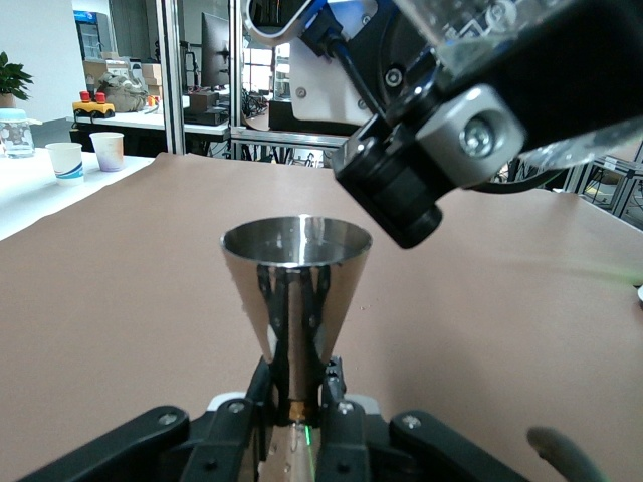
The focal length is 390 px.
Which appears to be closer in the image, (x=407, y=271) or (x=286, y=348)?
(x=286, y=348)

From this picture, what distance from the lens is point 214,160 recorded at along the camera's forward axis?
113.8 cm

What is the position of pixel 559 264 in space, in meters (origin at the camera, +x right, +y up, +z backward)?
(0.405, -0.033, -0.668)

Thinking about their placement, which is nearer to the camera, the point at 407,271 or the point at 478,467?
the point at 478,467

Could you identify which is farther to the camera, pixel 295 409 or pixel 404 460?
pixel 295 409

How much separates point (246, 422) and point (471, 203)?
3.050 ft

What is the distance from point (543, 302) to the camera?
54.6 centimetres

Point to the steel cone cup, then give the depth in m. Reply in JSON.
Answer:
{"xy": [295, 286], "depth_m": 0.105}

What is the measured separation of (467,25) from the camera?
127 millimetres

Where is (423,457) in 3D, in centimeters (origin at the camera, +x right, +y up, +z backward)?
(2.5, -5.4, -9.9)

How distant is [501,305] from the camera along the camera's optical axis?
1.734 feet

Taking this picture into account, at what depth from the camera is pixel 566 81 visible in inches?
4.55

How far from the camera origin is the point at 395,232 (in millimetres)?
155

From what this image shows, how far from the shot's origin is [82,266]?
532 millimetres

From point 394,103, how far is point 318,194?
761mm

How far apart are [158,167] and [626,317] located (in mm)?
1027

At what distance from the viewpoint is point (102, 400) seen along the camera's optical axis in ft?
1.094

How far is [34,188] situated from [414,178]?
945mm
